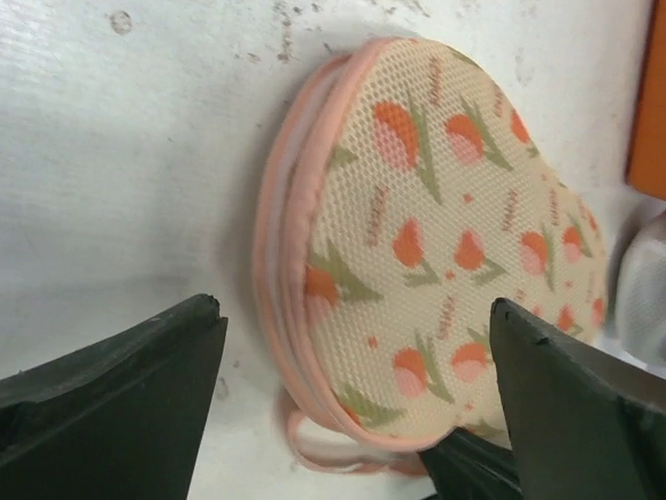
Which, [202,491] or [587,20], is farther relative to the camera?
[587,20]

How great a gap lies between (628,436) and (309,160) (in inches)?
4.98

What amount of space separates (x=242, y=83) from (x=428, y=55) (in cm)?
7.4

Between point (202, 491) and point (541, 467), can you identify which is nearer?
point (541, 467)

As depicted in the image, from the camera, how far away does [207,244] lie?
198 mm

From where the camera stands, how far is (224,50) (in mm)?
184

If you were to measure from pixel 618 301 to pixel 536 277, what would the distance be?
0.896ft

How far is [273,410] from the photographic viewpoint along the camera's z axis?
0.24 m

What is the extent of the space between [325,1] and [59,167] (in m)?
0.12

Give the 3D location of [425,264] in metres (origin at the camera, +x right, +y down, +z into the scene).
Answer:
(0.040, 0.006, 0.212)

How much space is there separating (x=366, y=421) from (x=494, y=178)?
0.13 m

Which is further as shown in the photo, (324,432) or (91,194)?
(324,432)

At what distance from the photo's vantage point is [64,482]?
77mm

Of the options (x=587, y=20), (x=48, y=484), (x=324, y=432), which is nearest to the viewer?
(x=48, y=484)

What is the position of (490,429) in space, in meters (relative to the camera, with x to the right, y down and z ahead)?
(0.093, 0.105, 0.283)

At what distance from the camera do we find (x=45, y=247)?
0.16m

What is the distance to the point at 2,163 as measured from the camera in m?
0.15

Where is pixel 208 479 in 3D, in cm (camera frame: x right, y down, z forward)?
(-5.5, 10.3, 22.6)

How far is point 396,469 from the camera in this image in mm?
318

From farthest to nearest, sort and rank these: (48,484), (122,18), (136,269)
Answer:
(136,269), (122,18), (48,484)

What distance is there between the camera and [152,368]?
0.10m

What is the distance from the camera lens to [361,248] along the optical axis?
0.605 feet

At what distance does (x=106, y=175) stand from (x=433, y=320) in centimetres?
14.3
